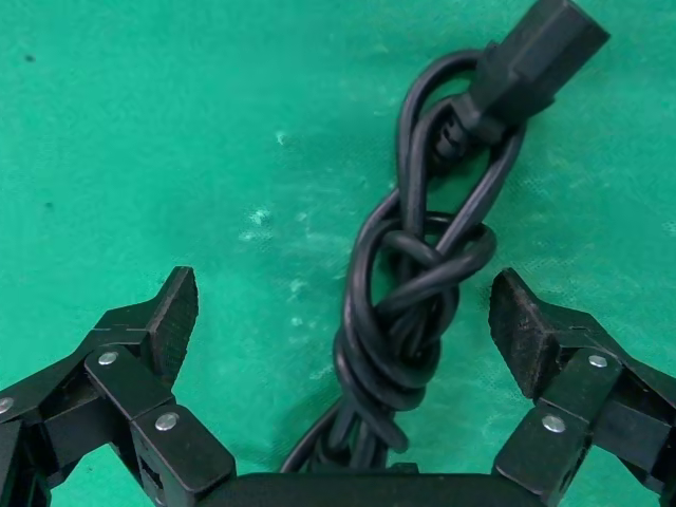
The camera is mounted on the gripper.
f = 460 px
measured depth of the spot at (270, 236) (cm) = 18.5
measured depth of the spot at (5, 371) (cm) = 20.9
measured depth of the spot at (334, 294) (cm) = 18.6
measured depth of the spot at (241, 229) (cm) = 18.6
